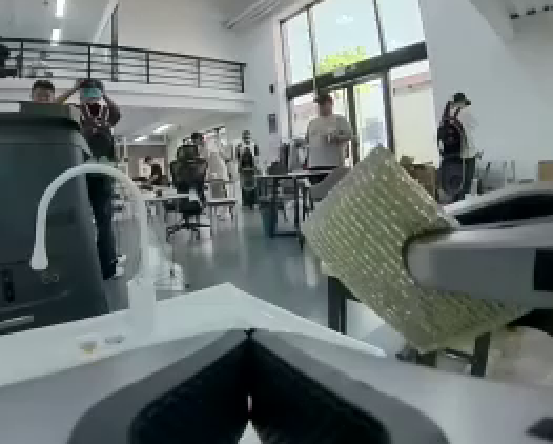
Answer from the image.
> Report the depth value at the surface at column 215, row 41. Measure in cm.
605.0 cm
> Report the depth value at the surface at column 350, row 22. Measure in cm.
503.1 cm
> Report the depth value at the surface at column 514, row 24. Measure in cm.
295.1 cm
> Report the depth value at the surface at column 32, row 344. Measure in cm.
52.6 cm
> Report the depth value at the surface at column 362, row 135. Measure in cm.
551.5 cm
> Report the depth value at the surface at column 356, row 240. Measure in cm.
17.1 cm
